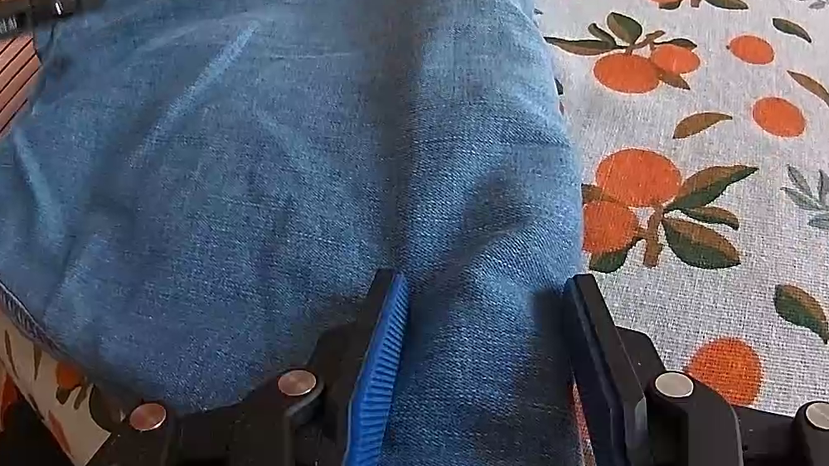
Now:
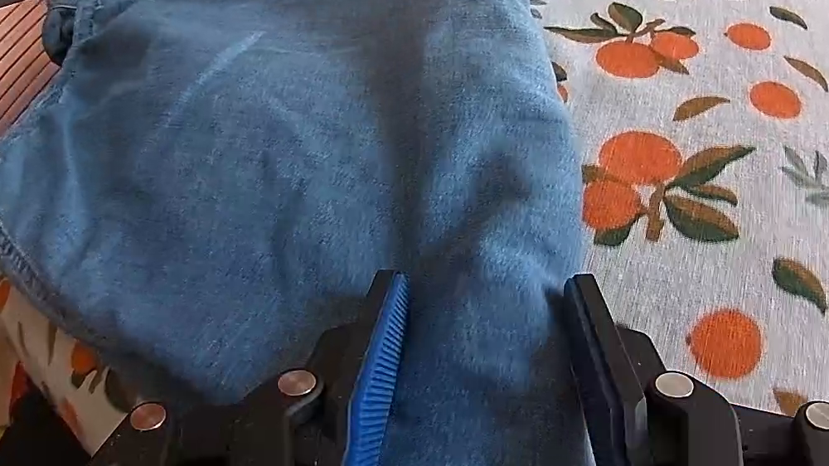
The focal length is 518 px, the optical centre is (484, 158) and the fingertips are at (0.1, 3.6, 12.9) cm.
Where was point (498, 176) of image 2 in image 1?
[495, 199]
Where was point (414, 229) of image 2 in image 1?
[406, 250]
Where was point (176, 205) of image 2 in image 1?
[160, 222]
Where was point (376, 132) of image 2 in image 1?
[370, 145]
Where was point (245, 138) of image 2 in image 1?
[233, 152]
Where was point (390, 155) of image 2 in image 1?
[384, 170]
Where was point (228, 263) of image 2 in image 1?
[211, 282]
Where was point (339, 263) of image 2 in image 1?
[327, 284]
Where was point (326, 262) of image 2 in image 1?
[313, 283]
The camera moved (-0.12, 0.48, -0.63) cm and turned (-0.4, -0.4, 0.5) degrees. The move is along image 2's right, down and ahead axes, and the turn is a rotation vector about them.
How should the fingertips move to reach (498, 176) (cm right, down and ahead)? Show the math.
Same point in image 1: (495, 199)
Lens distortion: small
Without the rotation = (495, 199) rotated by (0.4, 0.4, -0.5) degrees = (499, 195)
Parallax in y = 195 − 176 = 19 px
Pixels from centre = 195 − 158 = 37 px
Depth = (focal length × move down − pixels from centre × move ahead) ÷ parallax = (518 × 0.48 − 37 × (-0.63)) ÷ 19 = (248.64 − (-23.31)) ÷ 19 = 271.95 ÷ 19 = 14.3 cm
Right of the camera = (x − centre x) × depth ÷ focal length = (498 − 484) × 14.3 ÷ 518 = 0.4 cm
Down from the camera = (y − centre y) × depth ÷ focal length = (176 − 158) × 14.3 ÷ 518 = 0.5 cm
From the fingertips = (right, down, depth) − fingertips = (0.4, 0.5, 14.3) − (0.1, 3.6, 12.9) = (0.3, -3.1, 1.4) cm
Between the fingers? no
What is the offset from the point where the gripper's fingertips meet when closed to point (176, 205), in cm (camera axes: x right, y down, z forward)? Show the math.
Same point in image 1: (160, 222)
Lens distortion: too large to triangulate
Depth by eye ≈ 14.8 cm
Right of the camera ≈ -10.1 cm
Down from the camera ≈ 1.5 cm
From the fingertips = (right, down, depth) − fingertips = (-10.1, 1.5, 14.8) − (0.1, 3.6, 12.9) = (-10.2, -2.1, 1.9) cm
Between the fingers? no
